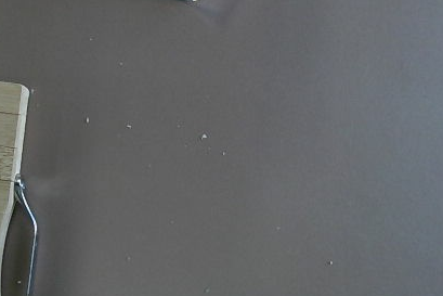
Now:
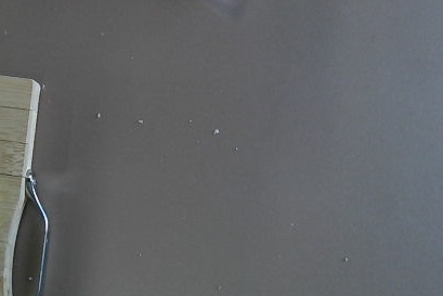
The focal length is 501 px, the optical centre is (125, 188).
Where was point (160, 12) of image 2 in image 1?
[148, 18]
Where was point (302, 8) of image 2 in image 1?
[288, 15]
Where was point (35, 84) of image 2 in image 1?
[24, 88]
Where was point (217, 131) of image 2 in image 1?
[204, 136]
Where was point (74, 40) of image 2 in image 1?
[63, 45]
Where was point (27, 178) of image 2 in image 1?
[16, 182]
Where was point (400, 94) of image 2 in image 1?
[383, 100]
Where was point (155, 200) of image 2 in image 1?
[143, 204]
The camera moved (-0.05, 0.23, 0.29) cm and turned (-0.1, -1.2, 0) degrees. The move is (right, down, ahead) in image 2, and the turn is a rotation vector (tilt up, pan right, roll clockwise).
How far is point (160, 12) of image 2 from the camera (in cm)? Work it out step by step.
In image 1: (148, 18)
Lens distortion: small
Without the rotation = (148, 18) rotated by (0.1, 1.2, 0) degrees = (159, 17)
Shift in y = 17 - 12 = 5 px, too small to triangulate
Estimated depth ≈ 34.0 cm
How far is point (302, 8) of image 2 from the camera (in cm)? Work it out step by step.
In image 1: (288, 15)
Lens distortion: small
Without the rotation = (288, 15) rotated by (0.1, 1.2, 0) degrees = (300, 13)
Shift in y = 13 - 8 = 5 px, too small to triangulate
Estimated depth ≈ 33.4 cm
